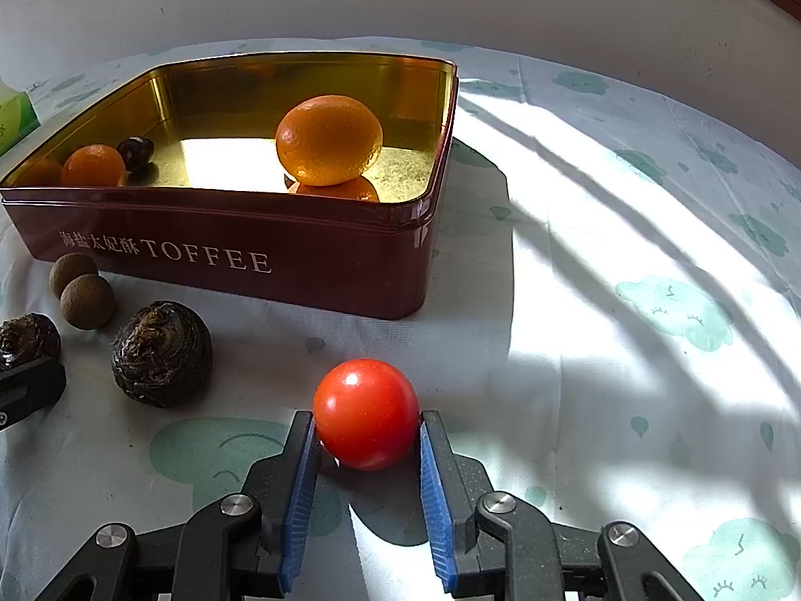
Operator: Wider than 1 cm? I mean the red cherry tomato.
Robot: yes
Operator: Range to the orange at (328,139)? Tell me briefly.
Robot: I'd say 14.0 cm.
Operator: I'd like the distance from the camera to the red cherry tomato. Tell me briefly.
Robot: That's 10.5 cm.
